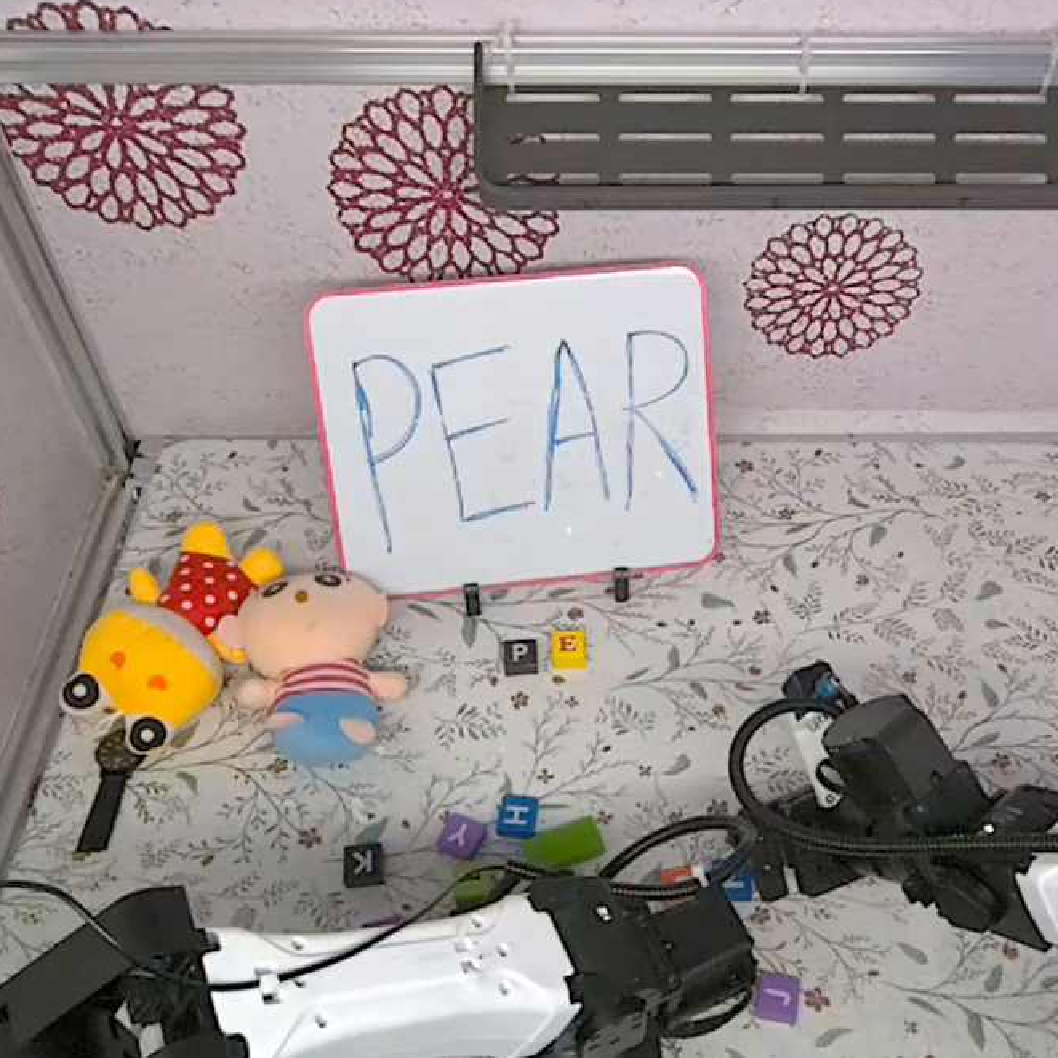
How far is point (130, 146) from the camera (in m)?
1.021
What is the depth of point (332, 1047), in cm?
48.3
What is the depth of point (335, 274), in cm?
112.5
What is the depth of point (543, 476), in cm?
107.6
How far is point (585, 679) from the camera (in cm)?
106.1
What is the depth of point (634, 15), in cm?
94.0
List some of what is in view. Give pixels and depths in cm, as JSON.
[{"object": "yellow red plush toy", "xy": [154, 663], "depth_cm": 98.4}, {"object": "pink framed whiteboard", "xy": [520, 428], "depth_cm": 106.2}]
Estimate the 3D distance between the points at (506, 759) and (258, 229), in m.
0.528
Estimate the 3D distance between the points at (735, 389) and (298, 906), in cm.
66.7
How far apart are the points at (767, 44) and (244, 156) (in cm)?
45.6
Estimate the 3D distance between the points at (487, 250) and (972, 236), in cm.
45.1
